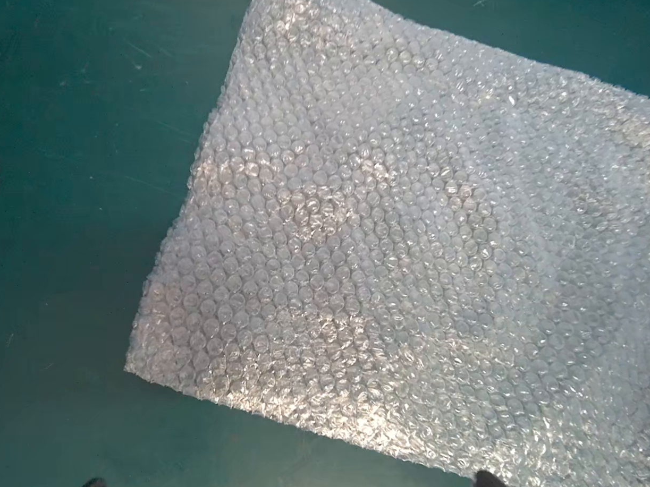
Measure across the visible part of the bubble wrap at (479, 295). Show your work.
Actual size: about 30.1 cm
Opposite edges: (427, 464), (550, 66)
Apparent size = sqrt((550 - 427)^2 + (464 - 66)^2) = 417 px
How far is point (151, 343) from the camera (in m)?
0.201
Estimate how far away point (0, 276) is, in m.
0.206
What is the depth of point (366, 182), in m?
0.239
